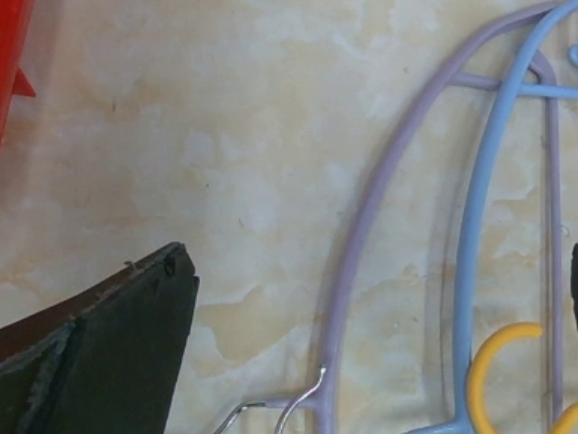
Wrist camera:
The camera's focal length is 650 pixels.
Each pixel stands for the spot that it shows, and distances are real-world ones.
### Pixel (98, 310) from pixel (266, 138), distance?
20.1 cm

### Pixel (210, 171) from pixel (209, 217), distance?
2.0 cm

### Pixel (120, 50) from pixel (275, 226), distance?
10.4 cm

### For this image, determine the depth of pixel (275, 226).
29.6 cm

